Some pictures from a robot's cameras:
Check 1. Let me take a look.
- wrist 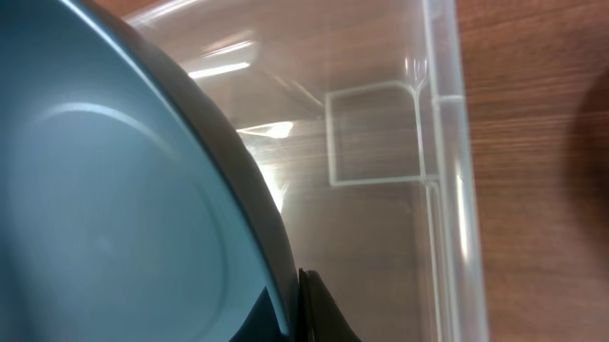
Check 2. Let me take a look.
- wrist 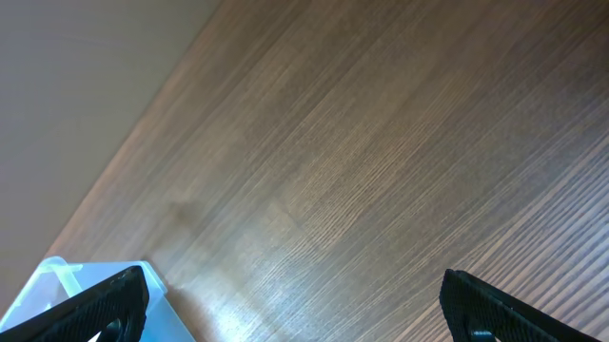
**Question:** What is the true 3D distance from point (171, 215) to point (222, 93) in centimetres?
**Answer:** A straight line from point (171, 215) to point (222, 93) would be 20.3cm long.

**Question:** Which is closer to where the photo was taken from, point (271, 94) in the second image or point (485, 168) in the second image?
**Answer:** From the camera's viewpoint, the closer of point (271, 94) in the second image and point (485, 168) in the second image is point (485, 168) in the second image.

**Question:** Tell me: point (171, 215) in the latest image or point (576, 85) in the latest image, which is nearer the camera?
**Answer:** In the comparison between point (171, 215) in the latest image and point (576, 85) in the latest image, the closer to the camera is point (576, 85) in the latest image.

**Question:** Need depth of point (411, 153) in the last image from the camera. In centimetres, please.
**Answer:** From where the picture was taken, point (411, 153) in the last image is about 35.8cm away.

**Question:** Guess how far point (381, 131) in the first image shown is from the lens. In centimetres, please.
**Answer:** From where the picture was taken, point (381, 131) in the first image shown is about 24.8cm away.

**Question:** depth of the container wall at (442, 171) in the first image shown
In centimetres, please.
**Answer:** The container wall at (442, 171) in the first image shown sits 22.7cm from the camera.

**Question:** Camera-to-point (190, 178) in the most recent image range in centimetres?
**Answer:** Relative to the camera, point (190, 178) in the most recent image sits at a depth of 46.8cm.

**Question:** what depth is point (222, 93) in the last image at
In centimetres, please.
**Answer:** Point (222, 93) in the last image has a depth from the camera of 46.8cm.

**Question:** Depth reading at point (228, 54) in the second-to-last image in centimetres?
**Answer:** The camera is separated from point (228, 54) in the second-to-last image by 31.7cm.

